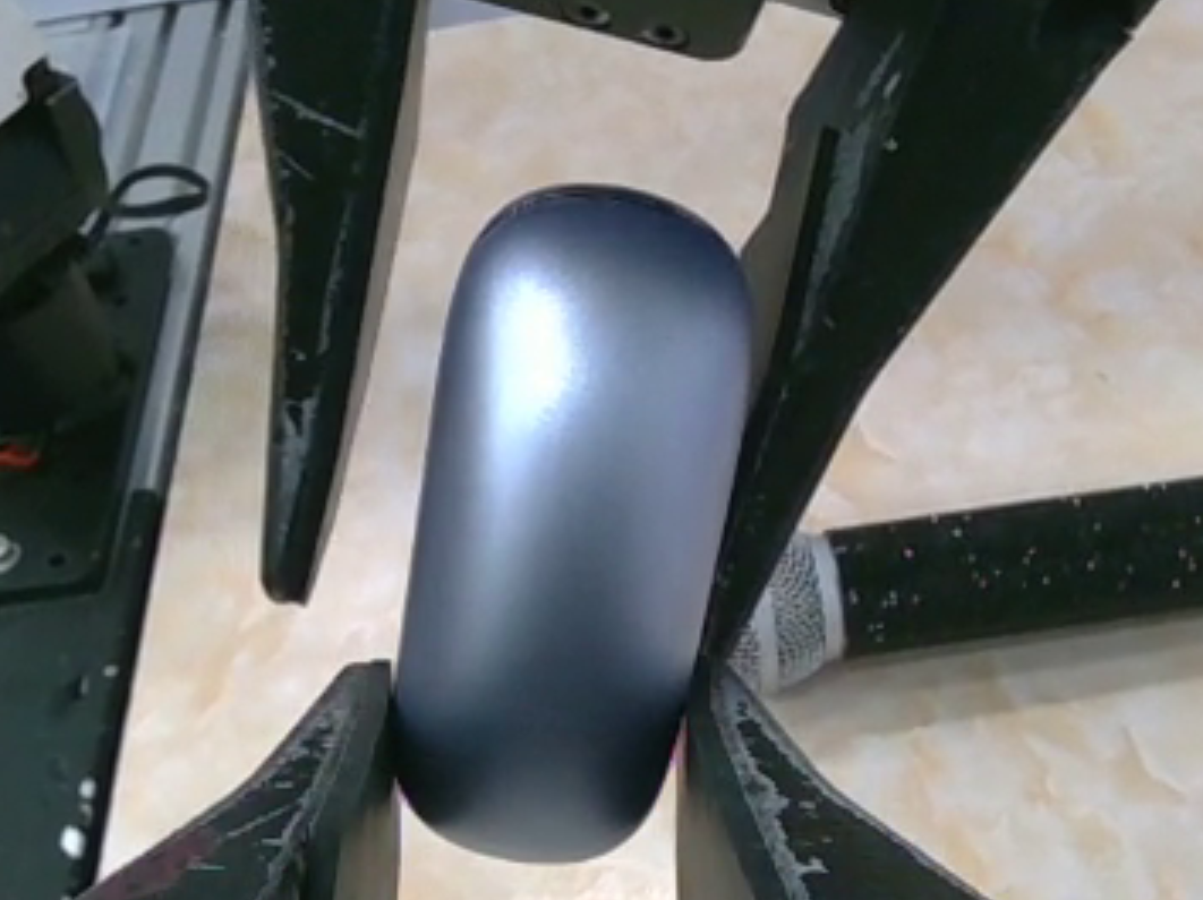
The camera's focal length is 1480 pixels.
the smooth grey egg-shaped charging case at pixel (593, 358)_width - 25 millimetres
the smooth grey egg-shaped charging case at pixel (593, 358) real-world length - 58 millimetres
